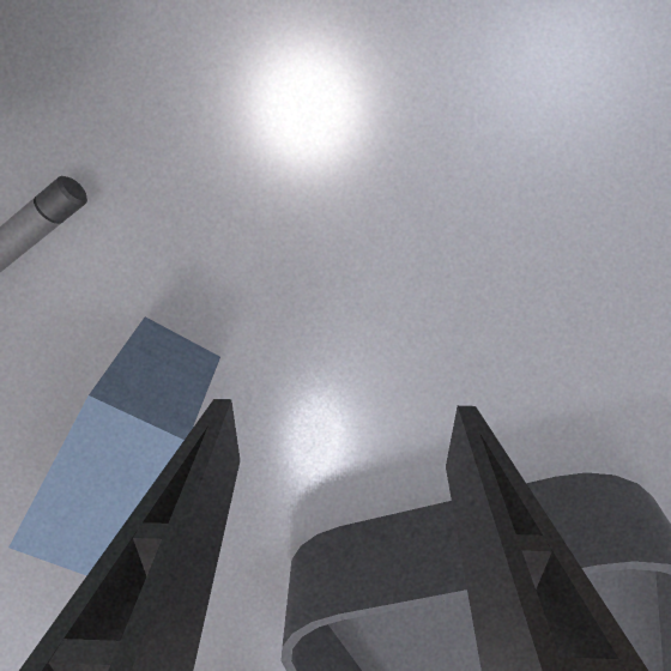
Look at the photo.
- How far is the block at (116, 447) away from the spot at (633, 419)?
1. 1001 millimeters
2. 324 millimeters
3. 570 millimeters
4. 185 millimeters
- 4.
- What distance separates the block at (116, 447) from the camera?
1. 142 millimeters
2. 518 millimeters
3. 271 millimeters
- 1.
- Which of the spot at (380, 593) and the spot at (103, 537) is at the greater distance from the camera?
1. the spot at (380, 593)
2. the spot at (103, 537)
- 1.
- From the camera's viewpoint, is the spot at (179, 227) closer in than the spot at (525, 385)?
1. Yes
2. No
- 1.
